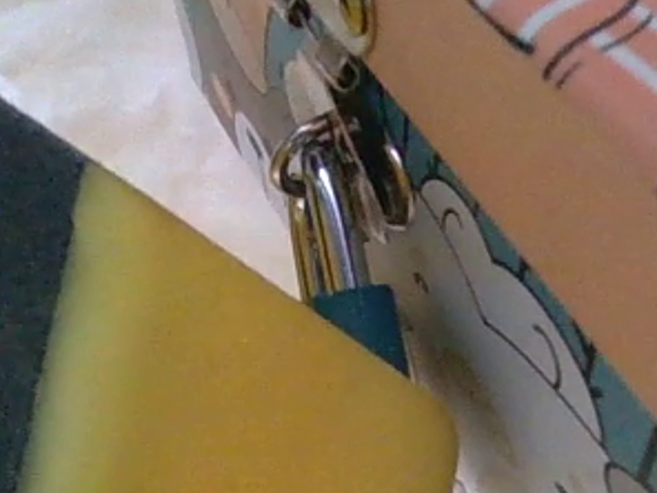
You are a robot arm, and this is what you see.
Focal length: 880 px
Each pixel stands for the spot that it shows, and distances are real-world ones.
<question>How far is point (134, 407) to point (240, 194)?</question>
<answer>A string stretched from point (134, 407) to point (240, 194) would measure 14.3 centimeters.</answer>
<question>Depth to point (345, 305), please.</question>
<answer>Relative to the camera, point (345, 305) sits at a depth of 8.5 centimeters.</answer>
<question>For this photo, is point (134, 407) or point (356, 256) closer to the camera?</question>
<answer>Depth-wise, of point (134, 407) and point (356, 256), the nearer is point (134, 407).</answer>
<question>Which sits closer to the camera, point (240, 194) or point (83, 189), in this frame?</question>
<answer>Looking at point (240, 194) and point (83, 189), the camera sits closer to point (83, 189).</answer>
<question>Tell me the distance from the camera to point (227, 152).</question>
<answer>Relative to the camera, point (227, 152) sits at a depth of 20.5 centimeters.</answer>
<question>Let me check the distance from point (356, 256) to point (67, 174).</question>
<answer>The estimated distance from point (67, 174) to point (356, 256) is 3.8 centimeters.</answer>
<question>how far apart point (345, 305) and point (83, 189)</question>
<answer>Point (345, 305) and point (83, 189) are 3.5 centimeters apart.</answer>
